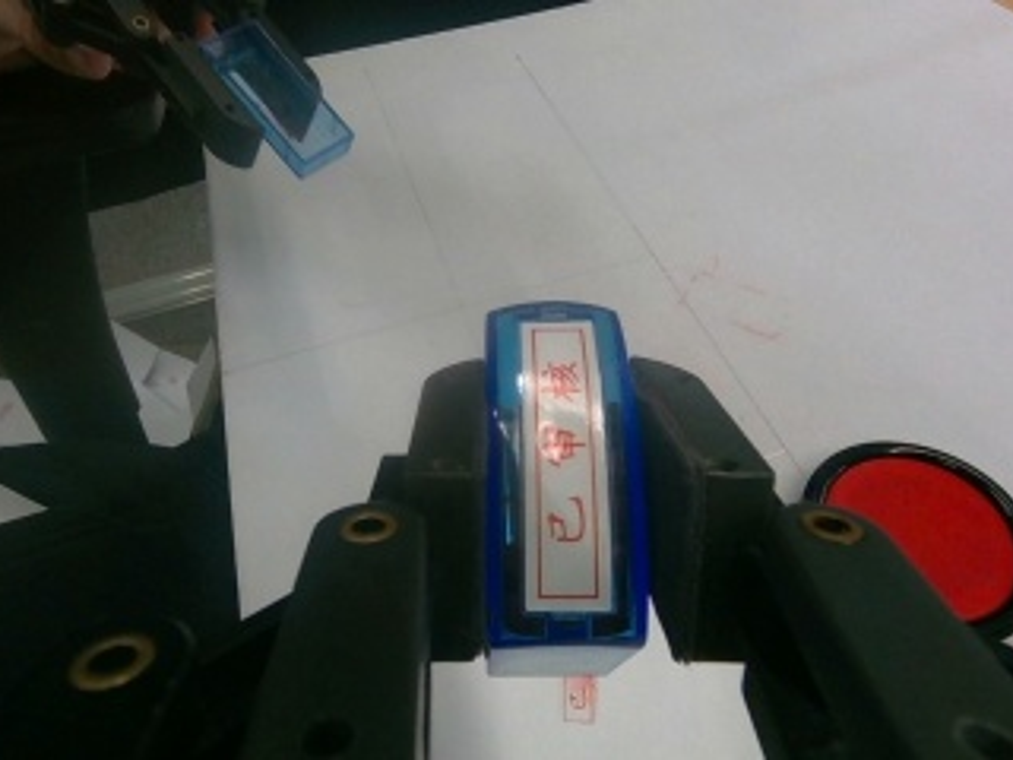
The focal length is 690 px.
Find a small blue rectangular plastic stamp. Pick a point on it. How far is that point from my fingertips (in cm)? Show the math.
Where the fingertips would meet: pixel (549, 431), depth ≈ 11.2 cm
Small blue rectangular plastic stamp: pixel (565, 441), depth ≈ 9.0 cm
Ahead = object depth − fingertip depth = 9.0 − 11.2 = -2.2 cm
Right of the fingertips ≈ 0.0 cm
Down from the fingertips ≈ 0.0 cm
Distance = √(ahead² + right² + down²) = √((-2.2)² + 0.0² + 0.0²) = 2.2 cm
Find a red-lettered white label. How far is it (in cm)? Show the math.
Position in the image: (568, 530)
Opposite edges: (560, 325), (569, 610)
Size in the image = √((569 − 560)² + (610 − 325)²) = 285 px
Actual size ≈ 3.8 cm
Depth = focal length × actual size ÷ size in the image = 690 × 3.8 ÷ 285 = 9.2 cm
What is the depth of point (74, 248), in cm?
37.5
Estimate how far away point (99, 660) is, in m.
0.058
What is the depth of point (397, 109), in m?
0.404
